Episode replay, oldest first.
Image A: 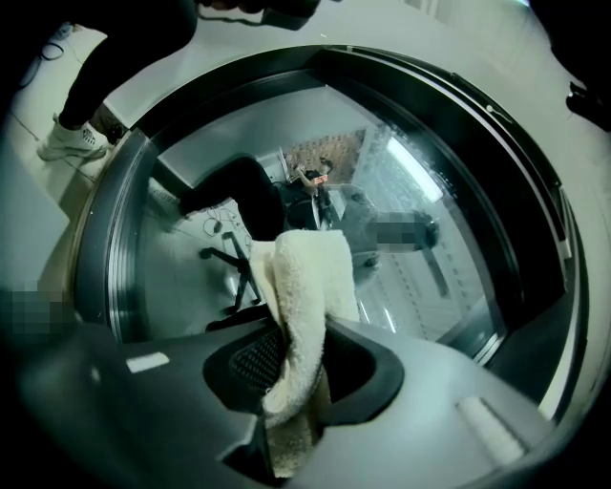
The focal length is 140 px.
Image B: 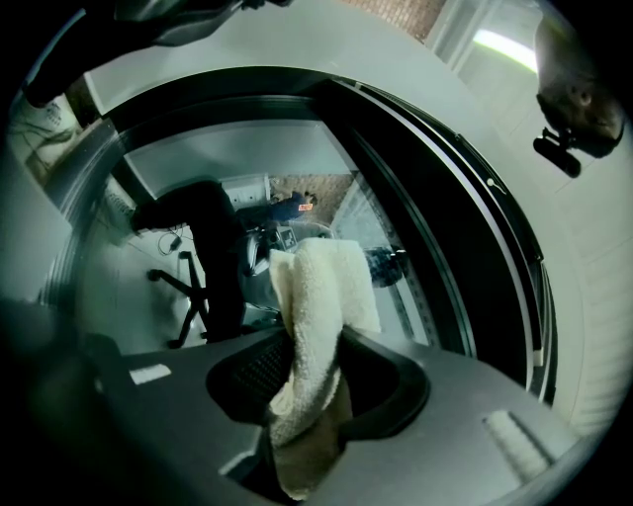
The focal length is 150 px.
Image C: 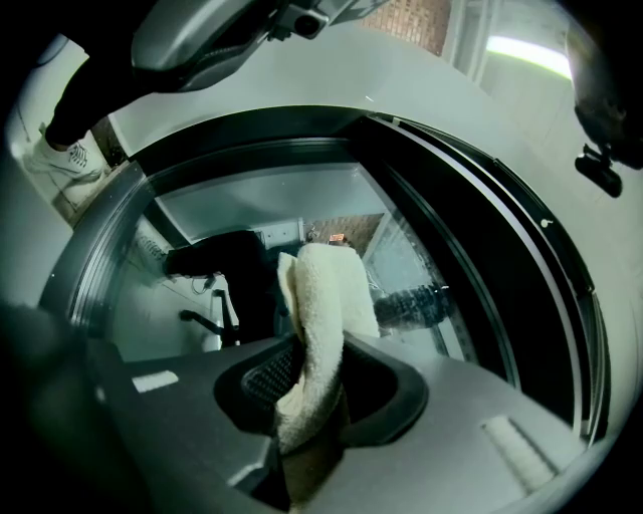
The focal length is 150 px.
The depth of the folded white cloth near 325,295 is 9.2 cm.
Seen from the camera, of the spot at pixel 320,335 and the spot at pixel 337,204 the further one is the spot at pixel 337,204.
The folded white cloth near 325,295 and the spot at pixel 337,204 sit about 65.0 cm from each other.
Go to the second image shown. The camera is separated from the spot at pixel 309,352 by 7.7 cm.
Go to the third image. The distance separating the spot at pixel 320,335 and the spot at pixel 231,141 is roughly 54.4 cm.
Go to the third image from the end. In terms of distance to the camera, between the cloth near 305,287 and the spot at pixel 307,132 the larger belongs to the spot at pixel 307,132.
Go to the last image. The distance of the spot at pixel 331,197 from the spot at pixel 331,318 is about 62.6 cm.
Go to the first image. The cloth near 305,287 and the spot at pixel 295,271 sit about 1.1 cm from each other.
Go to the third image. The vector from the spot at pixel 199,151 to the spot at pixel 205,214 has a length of 28.4 cm.
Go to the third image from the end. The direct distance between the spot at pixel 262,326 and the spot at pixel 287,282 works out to 3.1 cm.
